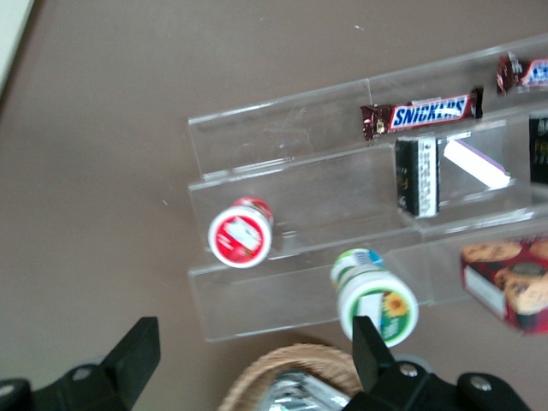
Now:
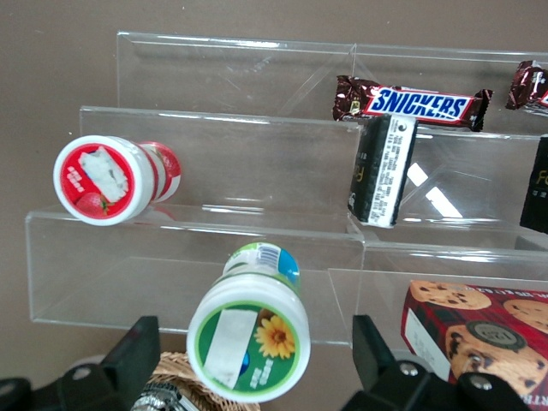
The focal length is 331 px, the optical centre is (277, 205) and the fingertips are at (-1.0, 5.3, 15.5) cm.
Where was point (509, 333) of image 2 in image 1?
[537, 265]
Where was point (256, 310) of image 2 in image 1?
[380, 292]
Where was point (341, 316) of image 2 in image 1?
[418, 284]
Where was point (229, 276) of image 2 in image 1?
[351, 277]
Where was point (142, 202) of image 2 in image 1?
[270, 244]
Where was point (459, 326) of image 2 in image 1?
[503, 270]
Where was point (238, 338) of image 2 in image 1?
[373, 311]
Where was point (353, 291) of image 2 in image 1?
[421, 265]
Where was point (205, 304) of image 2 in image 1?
[348, 297]
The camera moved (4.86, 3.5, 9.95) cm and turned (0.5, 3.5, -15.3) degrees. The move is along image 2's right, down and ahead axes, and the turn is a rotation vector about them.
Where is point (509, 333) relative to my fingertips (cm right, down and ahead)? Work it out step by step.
In image 1: (537, 265)
Lens distortion: small
Corrected for the turn = (537, 265) rotated by (-0.5, -3.5, 15.3) degrees = (483, 327)
Shift in x = 483 - 509 = -26 px
Pixels from centre = 483 - 277 = 206 px
Depth = (focal length × move right - pixels from centre × move ahead) / shift = (331 × 4.86 - 206 × 9.95) / (-26) = (1608.66 - 2049.7) / (-26) = -441.04 / (-26) = 17.0 cm
Right of the camera ≈ 12.1 cm
Down from the camera ≈ 6.6 cm
From the fingertips = (right, down, depth) - fingertips = (12.1, 6.6, 17.0) - (-1.0, 5.3, 15.5) = (13.1, 1.3, 1.5) cm
Between the fingers? no
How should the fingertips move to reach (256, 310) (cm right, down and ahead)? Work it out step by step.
In image 1: (380, 292)
Lens distortion: small
Corrected for the turn = (380, 292) rotated by (-0.5, -3.5, 15.3) degrees = (332, 315)
Shift in x = 332 - 256 = 76 px
Pixels from centre = 332 - 277 = 55 px
Depth = (focal length × move right - pixels from centre × move ahead) / shift = (331 × 4.86 - 55 × 9.95) / 76 = (1608.66 - 547.25) / 76 = 1061.41 / 76 = 14.0 cm
Right of the camera = (x - centre x) × depth / focal length = (256 - 277) × 14.0 / 331 = -0.9 cm
Down from the camera = (y - centre y) × depth / focal length = (310 - 205) × 14.0 / 331 = 4.4 cm
From the fingertips = (right, down, depth) - fingertips = (-0.9, 4.4, 14.0) - (-1.0, 5.3, 15.5) = (0.1, -0.9, -1.5) cm
Between the fingers? maybe
